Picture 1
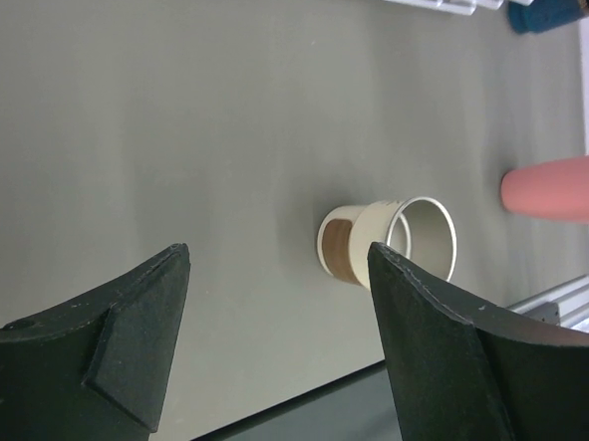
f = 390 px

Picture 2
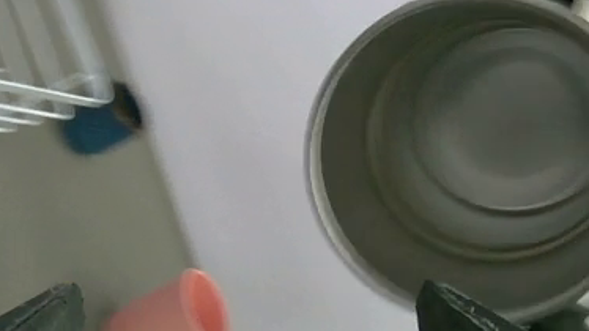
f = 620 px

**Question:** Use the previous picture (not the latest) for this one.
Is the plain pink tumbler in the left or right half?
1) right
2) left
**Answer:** 1

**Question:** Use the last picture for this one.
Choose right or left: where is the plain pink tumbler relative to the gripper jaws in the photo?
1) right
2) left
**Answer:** 2

